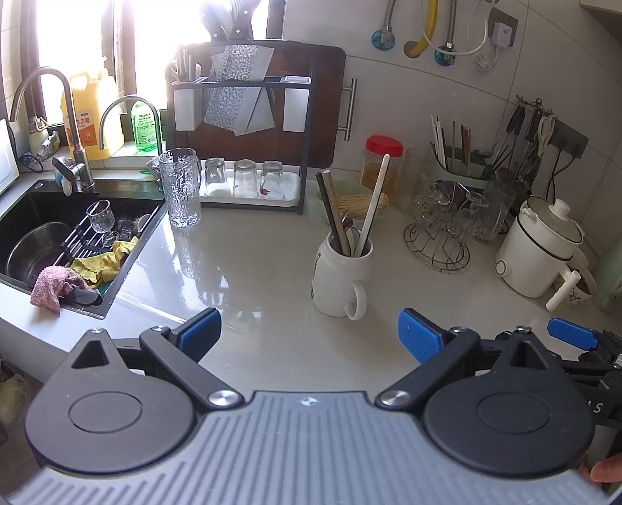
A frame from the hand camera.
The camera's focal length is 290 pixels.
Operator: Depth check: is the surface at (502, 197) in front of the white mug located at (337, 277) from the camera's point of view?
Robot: no
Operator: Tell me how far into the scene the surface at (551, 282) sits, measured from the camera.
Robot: 49.8 centimetres
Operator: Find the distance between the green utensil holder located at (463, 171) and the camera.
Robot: 66.8 centimetres
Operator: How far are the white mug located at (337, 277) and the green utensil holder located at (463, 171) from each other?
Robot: 49.8 centimetres
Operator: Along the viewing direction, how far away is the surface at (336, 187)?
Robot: 68.1 centimetres
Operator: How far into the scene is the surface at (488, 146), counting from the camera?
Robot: 69.8 centimetres
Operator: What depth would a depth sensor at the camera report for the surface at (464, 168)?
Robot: 66.3 centimetres
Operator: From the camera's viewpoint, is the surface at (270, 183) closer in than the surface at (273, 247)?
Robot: no
